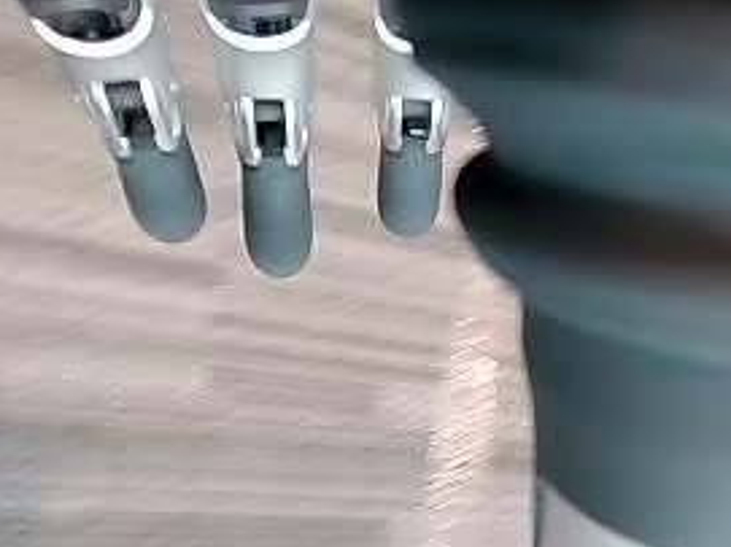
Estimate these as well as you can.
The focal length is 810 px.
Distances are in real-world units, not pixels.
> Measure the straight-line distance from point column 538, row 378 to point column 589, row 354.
~0.9 centimeters
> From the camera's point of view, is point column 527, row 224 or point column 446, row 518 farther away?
point column 446, row 518
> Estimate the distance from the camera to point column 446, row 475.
~63.9 centimeters
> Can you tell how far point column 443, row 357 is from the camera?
~65.4 centimeters
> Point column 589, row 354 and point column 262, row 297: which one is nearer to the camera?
point column 589, row 354
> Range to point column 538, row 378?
~7.6 centimeters
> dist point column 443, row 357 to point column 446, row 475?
~9.6 centimeters
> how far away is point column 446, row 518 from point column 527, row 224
~60.6 centimeters
